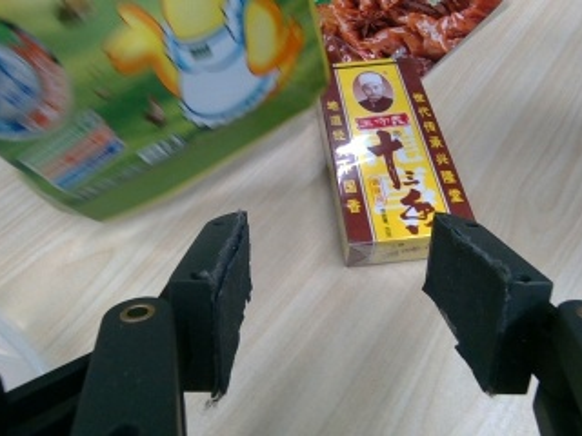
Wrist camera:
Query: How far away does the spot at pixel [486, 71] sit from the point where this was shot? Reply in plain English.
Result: The spot at pixel [486, 71] lies at roughly 10.1 inches from the camera.
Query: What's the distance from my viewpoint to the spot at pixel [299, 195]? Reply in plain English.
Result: From the lens, the spot at pixel [299, 195] is about 8.4 inches away.
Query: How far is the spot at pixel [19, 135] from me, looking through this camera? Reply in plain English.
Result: The depth of the spot at pixel [19, 135] is 6.0 inches.
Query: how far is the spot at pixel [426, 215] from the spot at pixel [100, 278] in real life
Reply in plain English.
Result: Between the spot at pixel [100, 278] and the spot at pixel [426, 215], the distance is 6.2 inches.
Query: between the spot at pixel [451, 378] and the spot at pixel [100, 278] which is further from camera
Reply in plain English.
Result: Of the spot at pixel [451, 378] and the spot at pixel [100, 278], the camera is farther from the spot at pixel [100, 278].
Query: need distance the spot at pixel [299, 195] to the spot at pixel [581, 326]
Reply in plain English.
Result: distance from the spot at pixel [299, 195] to the spot at pixel [581, 326] is roughly 6.4 inches
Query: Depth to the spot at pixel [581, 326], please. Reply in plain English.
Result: The z-distance from the camera to the spot at pixel [581, 326] is 2.4 inches.
